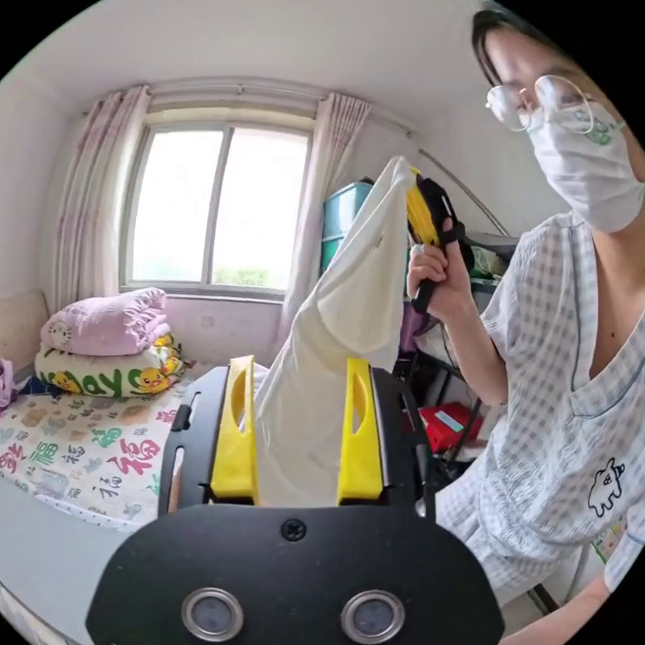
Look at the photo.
**When you look at this photo, can you tell me which of the two, the spot at pixel <121, 506> or the spot at pixel <234, 212>, is positioned farther away from the camera that took it?**
the spot at pixel <234, 212>

**I need to know: is the spot at pixel <169, 278> over 95 cm from the camera? Yes or no?**
yes

**Please determine whether the spot at pixel <201, 270> is closer to the camera than the spot at pixel <166, 523>. Yes or no?**
no

**Range to the spot at pixel <260, 303>?**
approximately 156 cm

**What depth does the camera see the spot at pixel <323, 250> at?**
approximately 136 cm

**For the log: distance between the spot at pixel <234, 212> and the spot at pixel <121, 506>?**
approximately 183 cm

**How far do you reckon the spot at pixel <166, 523> is from the spot at pixel <260, 303>?**
approximately 159 cm

